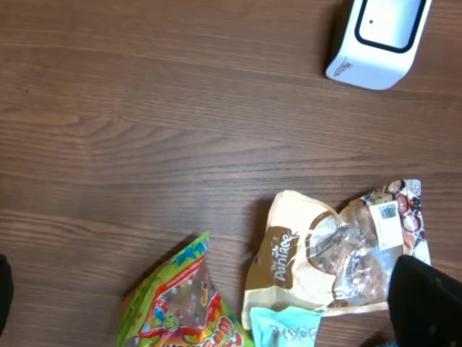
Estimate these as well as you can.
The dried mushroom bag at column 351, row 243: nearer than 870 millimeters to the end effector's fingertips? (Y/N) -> Y.
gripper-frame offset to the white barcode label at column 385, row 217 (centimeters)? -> 21.2 right, 17.3 down, 25.5 forward
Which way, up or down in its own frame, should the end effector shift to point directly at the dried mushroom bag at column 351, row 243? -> down
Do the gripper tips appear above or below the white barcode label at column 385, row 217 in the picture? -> Below.
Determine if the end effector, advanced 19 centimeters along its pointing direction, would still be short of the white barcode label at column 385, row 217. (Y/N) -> Y.
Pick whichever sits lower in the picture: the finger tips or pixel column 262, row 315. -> Pixel column 262, row 315.
